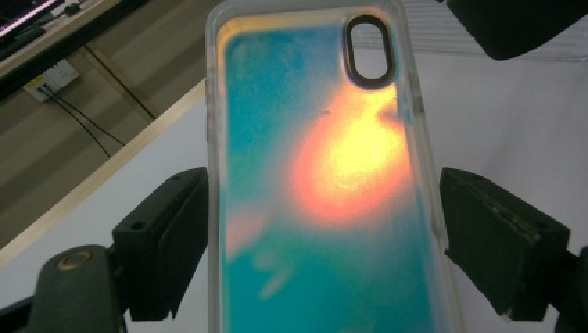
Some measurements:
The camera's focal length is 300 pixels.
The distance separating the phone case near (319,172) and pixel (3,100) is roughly 1.423 metres.
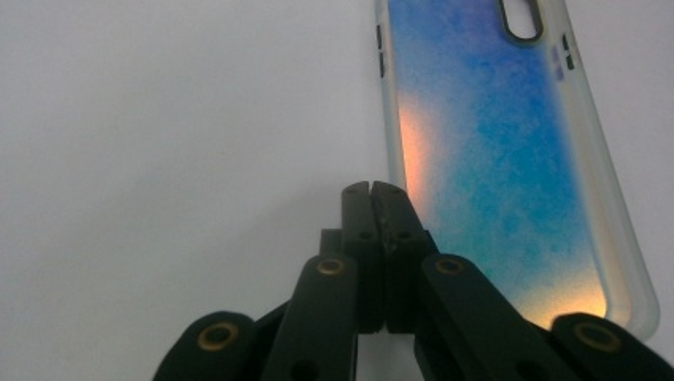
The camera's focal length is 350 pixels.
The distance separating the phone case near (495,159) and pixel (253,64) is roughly 0.094 metres.
